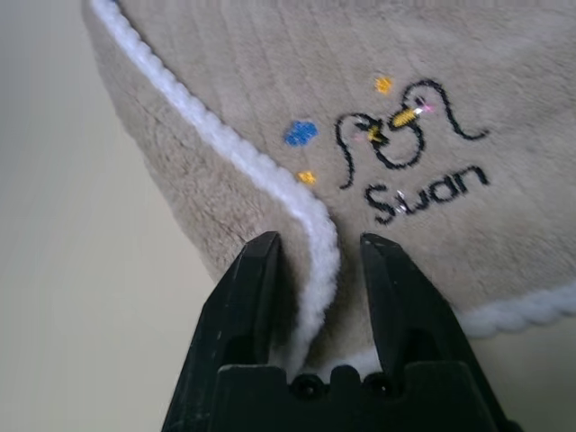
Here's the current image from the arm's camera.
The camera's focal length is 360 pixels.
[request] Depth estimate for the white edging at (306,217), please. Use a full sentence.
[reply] The camera is separated from the white edging at (306,217) by 4.7 inches.
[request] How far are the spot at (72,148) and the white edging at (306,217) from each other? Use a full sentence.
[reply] From the spot at (72,148) to the white edging at (306,217) it is 4.5 inches.
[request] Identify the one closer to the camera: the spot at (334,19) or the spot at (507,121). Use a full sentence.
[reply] Measured from the camera, the closer of the spot at (334,19) and the spot at (507,121) is the spot at (507,121).
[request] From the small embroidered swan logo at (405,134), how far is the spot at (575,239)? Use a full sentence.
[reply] The Euclidean distance from the small embroidered swan logo at (405,134) to the spot at (575,239) measures 2.4 inches.
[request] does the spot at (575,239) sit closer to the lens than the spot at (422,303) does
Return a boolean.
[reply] false
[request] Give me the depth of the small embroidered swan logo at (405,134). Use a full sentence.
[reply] Measured from the camera, the small embroidered swan logo at (405,134) is 4.7 inches away.
